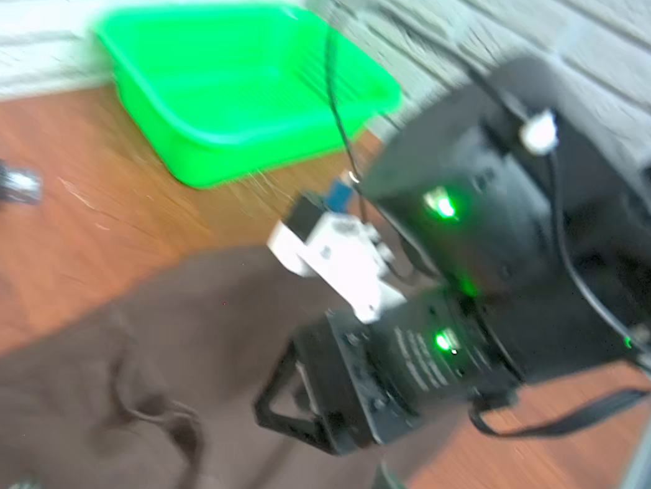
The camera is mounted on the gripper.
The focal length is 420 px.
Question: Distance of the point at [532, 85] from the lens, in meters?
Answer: 0.18 m.

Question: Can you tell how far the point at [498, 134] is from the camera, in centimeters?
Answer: 19 cm.

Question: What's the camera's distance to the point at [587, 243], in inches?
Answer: 8 in.

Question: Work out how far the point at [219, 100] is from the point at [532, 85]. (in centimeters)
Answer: 52 cm.

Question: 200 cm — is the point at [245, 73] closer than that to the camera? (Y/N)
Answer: Y.

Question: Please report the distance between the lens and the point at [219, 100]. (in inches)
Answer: 24 in.

